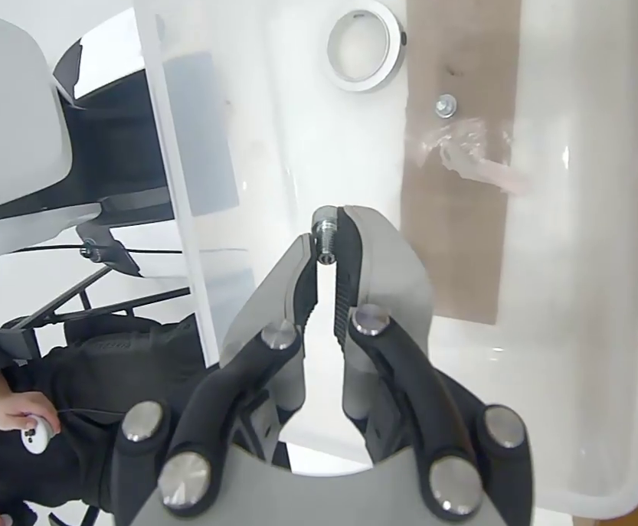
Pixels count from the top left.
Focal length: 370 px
### checking depth order, the spot at <109, 60> or the brown sheet at <465, 245> nearer the camera?
the brown sheet at <465, 245>

### From the camera's point of view, is the spot at <312, 321> more than 64 cm away? Reply YES or NO.
NO

### Out of the spot at <444, 361> and the spot at <419, 394>, which one is the farther away?
the spot at <444, 361>

